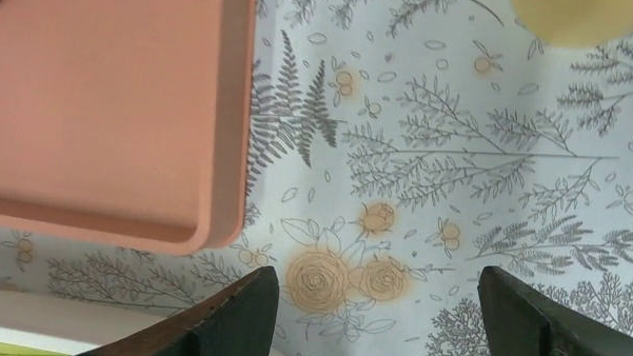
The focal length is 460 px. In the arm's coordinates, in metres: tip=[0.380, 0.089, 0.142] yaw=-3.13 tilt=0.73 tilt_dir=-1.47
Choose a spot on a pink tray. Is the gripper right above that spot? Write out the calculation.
Pink tray: pixel (88, 78)
Spot straight below the gripper: (397, 220)
Gap right in the image: about -0.175 m
Gap up in the image: about 0.085 m
Image right, in the arm's axes = (cos(yaw), sin(yaw)) = (cos(-3.13), sin(-3.13)) = (-1.000, -0.012)
Image up, in the arm's axes = (-sin(yaw), cos(yaw)) = (0.012, -1.000)
Move = gap right * image right + gap up * image up = -0.175 * (-1.000, -0.012) + 0.085 * (0.012, -1.000) = (0.176, -0.083) m
New position = tip + move = (0.380, 0.089) + (0.176, -0.083) = (0.556, 0.006) m
Distance to move = sqrt(0.176^2 + (-0.083)^2) = 0.195 m
Lined up (within 0.02 m)? 0.195 >= 0.02, so no
